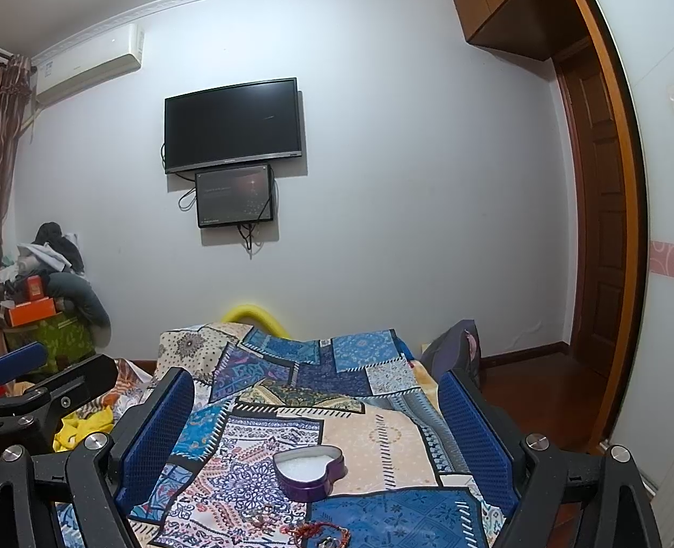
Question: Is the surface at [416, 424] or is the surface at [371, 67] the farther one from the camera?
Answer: the surface at [371, 67]

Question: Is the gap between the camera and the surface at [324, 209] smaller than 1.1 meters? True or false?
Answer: false

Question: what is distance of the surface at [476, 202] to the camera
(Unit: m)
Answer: 1.73 meters

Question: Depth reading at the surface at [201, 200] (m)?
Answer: 1.54 meters

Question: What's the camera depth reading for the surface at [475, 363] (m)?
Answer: 1.54 meters

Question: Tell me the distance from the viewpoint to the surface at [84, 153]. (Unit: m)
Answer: 1.50 meters

